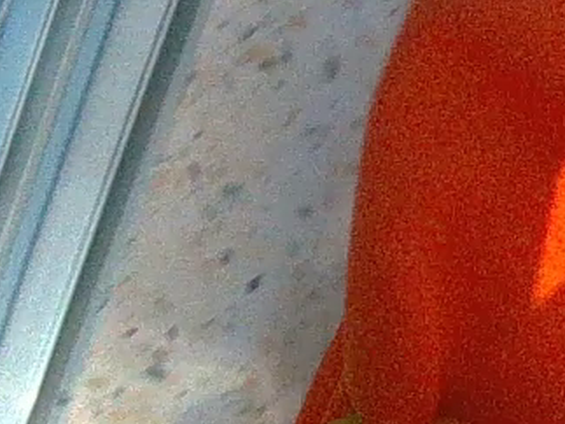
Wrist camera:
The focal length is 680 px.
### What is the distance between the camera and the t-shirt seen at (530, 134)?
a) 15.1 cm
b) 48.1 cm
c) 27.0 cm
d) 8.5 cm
d)

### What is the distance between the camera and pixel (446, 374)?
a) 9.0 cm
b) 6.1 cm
a)

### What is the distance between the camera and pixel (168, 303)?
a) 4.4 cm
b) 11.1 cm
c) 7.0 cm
b)

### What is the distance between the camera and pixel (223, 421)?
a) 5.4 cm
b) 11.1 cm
b)

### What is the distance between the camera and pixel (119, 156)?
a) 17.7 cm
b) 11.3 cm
b)

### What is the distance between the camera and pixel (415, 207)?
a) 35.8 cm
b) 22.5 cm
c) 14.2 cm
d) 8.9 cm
d)

